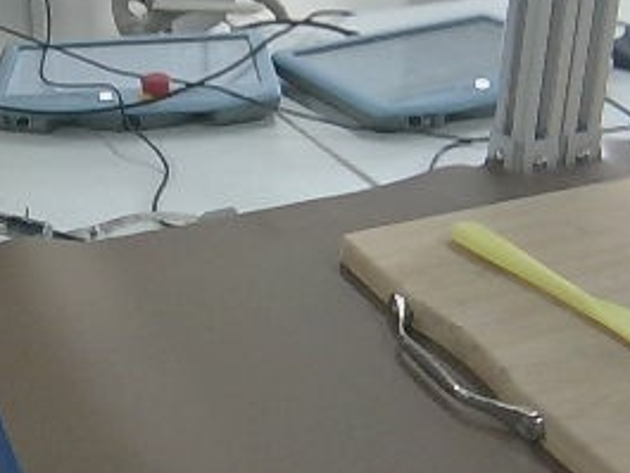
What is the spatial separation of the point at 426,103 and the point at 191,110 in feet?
0.73

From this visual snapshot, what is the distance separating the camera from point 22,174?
964 millimetres

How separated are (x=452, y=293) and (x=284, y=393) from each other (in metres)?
0.11

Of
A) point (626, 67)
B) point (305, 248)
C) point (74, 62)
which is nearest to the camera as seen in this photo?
point (305, 248)

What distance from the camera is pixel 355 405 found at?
0.50 metres

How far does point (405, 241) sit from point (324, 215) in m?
0.08

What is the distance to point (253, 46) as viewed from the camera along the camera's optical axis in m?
1.20

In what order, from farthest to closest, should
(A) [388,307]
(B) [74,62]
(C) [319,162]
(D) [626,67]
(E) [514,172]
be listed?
(D) [626,67]
(B) [74,62]
(C) [319,162]
(E) [514,172]
(A) [388,307]

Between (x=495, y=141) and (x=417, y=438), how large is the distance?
0.948 ft

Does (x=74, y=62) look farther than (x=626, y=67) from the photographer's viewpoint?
No

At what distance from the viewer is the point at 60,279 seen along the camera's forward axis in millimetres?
591

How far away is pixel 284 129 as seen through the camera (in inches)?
42.39

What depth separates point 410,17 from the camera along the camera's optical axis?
137.5cm

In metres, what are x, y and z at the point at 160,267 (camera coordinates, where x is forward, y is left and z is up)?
(0.607, 0.085, -0.017)

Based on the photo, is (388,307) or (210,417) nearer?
(210,417)

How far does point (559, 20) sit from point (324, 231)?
187 mm

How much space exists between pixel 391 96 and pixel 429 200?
0.42m

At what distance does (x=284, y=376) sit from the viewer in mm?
519

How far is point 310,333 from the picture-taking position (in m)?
0.55

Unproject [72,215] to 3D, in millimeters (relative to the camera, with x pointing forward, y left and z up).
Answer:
(898, 200, 18)

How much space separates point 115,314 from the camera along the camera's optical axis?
56.2 centimetres

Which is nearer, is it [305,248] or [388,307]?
[388,307]

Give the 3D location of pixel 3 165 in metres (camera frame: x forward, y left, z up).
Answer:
(0.985, 0.284, 0.065)
